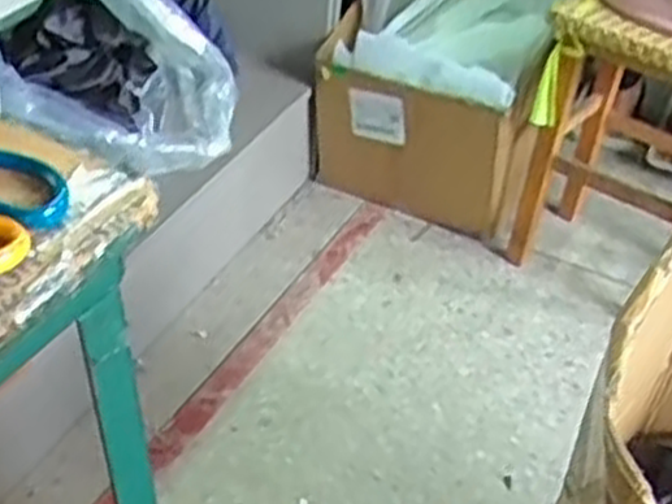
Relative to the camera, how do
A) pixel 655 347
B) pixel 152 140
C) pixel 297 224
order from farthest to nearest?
1. pixel 297 224
2. pixel 152 140
3. pixel 655 347

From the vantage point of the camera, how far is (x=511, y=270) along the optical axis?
1671 millimetres

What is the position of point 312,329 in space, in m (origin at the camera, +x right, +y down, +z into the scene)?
(-0.037, 0.121, 1.544)

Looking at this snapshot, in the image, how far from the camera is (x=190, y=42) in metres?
1.260

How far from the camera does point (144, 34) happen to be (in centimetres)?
126.8

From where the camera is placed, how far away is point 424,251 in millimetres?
1687

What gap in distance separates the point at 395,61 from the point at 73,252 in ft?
3.876

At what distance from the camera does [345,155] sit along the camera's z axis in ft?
5.850

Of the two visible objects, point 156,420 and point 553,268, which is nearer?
point 156,420

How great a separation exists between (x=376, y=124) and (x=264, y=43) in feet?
0.849

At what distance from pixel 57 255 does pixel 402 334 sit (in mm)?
1098

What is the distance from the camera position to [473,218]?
1.734m

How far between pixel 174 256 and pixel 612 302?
73.7cm

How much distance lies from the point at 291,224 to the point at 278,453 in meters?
0.504

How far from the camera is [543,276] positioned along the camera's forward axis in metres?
1.654

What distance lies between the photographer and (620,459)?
0.617 meters

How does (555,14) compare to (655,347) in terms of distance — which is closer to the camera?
(655,347)

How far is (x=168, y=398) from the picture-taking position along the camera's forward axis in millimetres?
1412

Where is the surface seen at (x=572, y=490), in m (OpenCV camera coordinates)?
(0.175, 0.177, 0.742)

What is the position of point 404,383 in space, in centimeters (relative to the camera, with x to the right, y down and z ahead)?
(10.3, 19.7, 148.2)

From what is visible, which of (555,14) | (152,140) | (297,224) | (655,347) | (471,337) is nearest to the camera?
(655,347)

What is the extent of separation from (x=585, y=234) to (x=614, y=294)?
147 mm
